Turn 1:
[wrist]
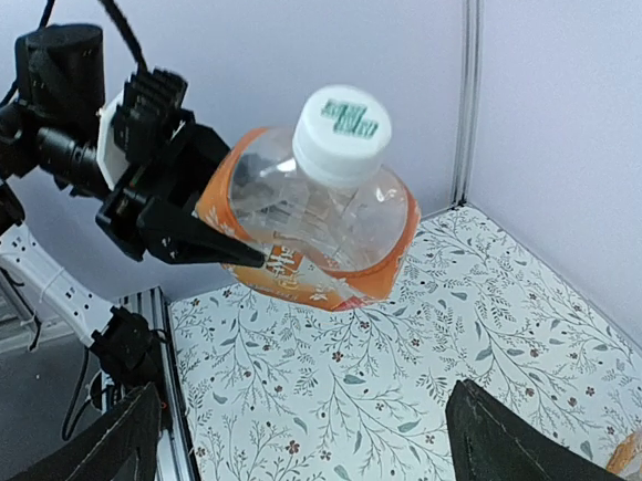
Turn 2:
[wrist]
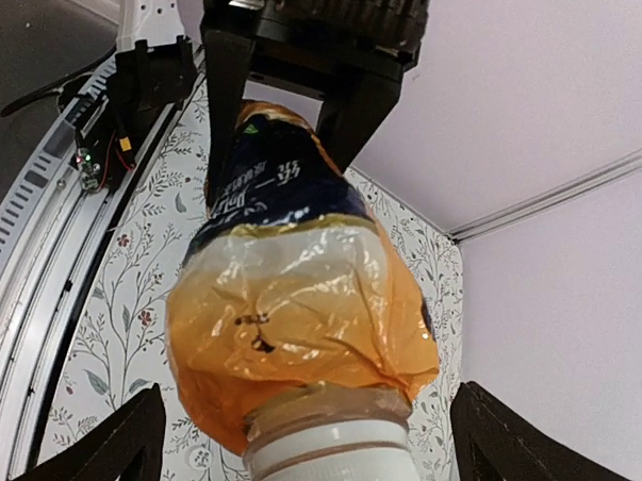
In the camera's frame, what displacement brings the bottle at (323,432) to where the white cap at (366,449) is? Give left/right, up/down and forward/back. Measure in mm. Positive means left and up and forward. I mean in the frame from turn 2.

-6, -2, -2

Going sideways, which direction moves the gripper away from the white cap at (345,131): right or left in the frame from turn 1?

left

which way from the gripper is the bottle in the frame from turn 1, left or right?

right

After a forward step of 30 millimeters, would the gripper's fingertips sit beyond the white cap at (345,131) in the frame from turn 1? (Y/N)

N

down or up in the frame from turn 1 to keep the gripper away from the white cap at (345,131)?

down

